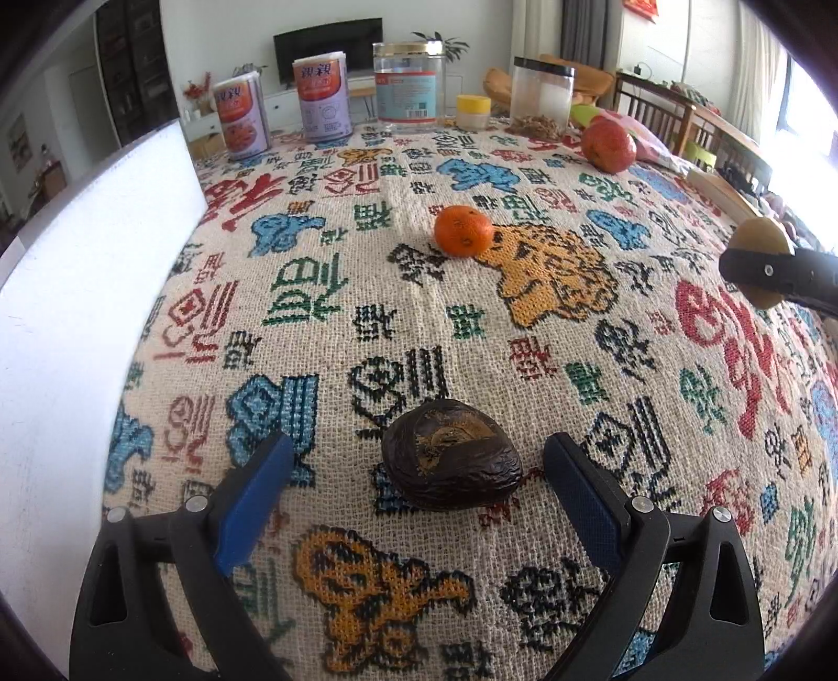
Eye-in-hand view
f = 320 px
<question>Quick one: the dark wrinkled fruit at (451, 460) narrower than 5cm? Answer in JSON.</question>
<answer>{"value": true}</answer>
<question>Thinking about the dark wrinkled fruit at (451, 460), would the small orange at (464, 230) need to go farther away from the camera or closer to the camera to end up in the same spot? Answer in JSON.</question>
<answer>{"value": "closer"}</answer>
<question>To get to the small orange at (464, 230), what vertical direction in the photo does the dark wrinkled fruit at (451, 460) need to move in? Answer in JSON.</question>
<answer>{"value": "up"}</answer>
